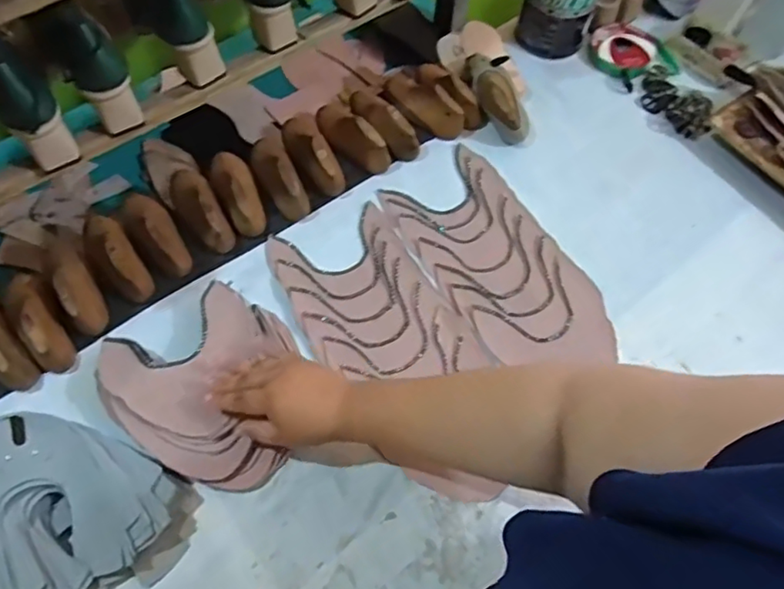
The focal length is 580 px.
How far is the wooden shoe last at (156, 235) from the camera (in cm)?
72.9
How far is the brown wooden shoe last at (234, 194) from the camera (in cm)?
76.3
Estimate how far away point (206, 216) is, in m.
0.73
